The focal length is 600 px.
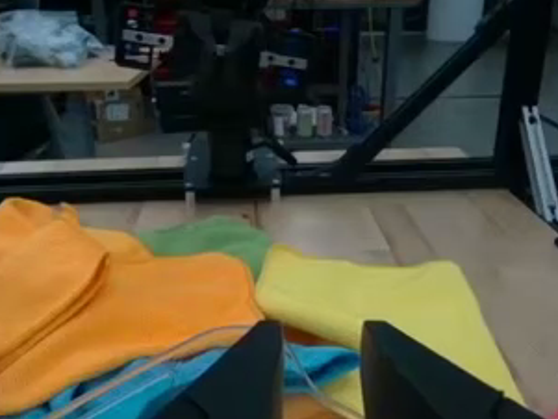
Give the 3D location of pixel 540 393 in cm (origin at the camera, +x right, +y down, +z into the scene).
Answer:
(18.7, 13.2, 41.9)

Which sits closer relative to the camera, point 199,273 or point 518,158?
point 199,273

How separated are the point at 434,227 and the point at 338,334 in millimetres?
322

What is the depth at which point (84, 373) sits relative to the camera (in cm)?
39.7

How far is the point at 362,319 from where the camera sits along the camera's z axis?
454 millimetres

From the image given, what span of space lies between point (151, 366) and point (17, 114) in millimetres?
2314

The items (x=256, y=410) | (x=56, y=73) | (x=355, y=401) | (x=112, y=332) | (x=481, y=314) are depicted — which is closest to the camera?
(x=256, y=410)

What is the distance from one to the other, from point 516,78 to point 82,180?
572mm

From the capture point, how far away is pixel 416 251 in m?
0.633

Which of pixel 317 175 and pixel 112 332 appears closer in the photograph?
pixel 112 332

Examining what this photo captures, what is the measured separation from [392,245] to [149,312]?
0.299 meters

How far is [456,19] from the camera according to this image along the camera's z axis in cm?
455.4

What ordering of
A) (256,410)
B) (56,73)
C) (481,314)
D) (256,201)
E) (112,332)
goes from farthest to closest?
(56,73), (256,201), (481,314), (112,332), (256,410)

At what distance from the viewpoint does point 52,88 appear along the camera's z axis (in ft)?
6.248

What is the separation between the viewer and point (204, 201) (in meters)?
0.772

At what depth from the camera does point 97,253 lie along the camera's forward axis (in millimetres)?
488

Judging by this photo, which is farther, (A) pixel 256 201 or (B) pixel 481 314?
(A) pixel 256 201

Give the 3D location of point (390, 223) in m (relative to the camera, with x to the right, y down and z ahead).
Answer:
(0.129, 0.017, 0.700)

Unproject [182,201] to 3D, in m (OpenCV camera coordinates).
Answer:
(-0.126, -0.010, 0.785)

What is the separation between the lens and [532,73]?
0.731 metres

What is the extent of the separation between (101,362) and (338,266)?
0.247 metres

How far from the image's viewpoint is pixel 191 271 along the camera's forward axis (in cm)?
50.0
